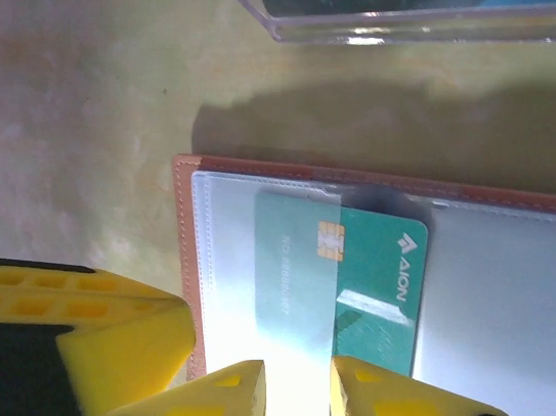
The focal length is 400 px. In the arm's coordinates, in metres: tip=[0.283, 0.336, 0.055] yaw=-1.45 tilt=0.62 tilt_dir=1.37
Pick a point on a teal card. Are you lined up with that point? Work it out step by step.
Teal card: at (380, 292)
Going straight down, the gripper lands at: (358, 320)
Offset right in the image ≈ 0.007 m
Offset up in the image ≈ 0.011 m
Image right, in the arm's axes = (cos(yaw), sin(yaw)) = (cos(-1.45), sin(-1.45)) = (0.121, -0.993)
Image up, in the arm's axes = (-sin(yaw), cos(yaw)) = (0.993, 0.121)
Move = offset right × image right + offset up × image up = 0.007 × (0.121, -0.993) + 0.011 × (0.993, 0.121) = (0.012, -0.006) m
New position = tip + move = (0.283, 0.336) + (0.012, -0.006) = (0.295, 0.330) m
Length of the move = √(0.012² + (-0.006)²) = 0.013 m
Lined up (within 0.02 m)? 0.013 < 0.02, so yes
